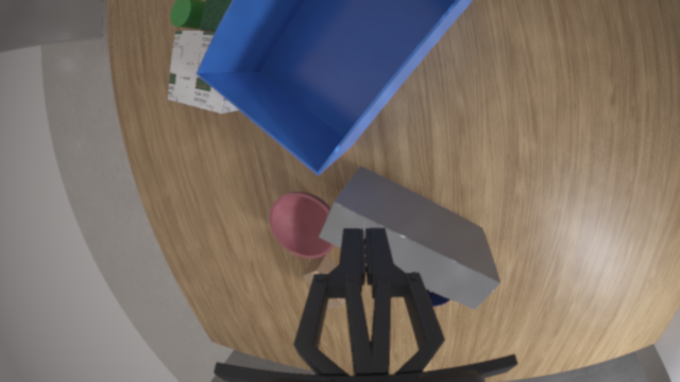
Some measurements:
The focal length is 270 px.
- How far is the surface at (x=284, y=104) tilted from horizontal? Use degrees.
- 90 deg
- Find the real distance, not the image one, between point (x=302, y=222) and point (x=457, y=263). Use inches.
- 8.3 in
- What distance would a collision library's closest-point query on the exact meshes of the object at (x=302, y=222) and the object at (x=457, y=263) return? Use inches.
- 0.5 in
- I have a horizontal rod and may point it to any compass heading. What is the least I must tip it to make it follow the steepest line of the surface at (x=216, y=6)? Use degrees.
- 0 deg
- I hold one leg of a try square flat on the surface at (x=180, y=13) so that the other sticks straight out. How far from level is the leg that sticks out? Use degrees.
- 90 deg
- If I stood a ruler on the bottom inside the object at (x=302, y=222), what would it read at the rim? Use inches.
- 1.4 in
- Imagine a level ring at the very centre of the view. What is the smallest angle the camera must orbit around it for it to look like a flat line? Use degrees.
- 63 deg
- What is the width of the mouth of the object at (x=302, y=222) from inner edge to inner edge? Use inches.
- 3.2 in
